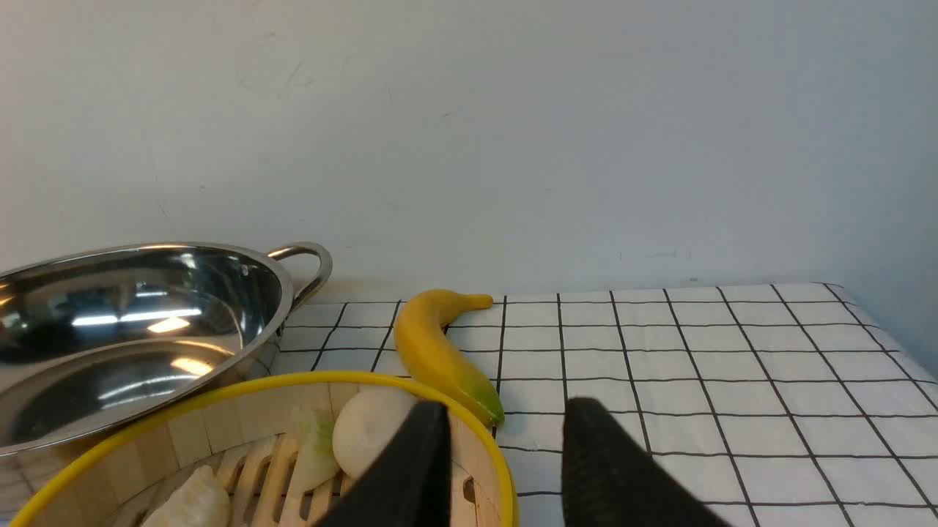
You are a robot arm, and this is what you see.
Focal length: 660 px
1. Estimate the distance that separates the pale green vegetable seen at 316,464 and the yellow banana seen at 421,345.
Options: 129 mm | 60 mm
129 mm
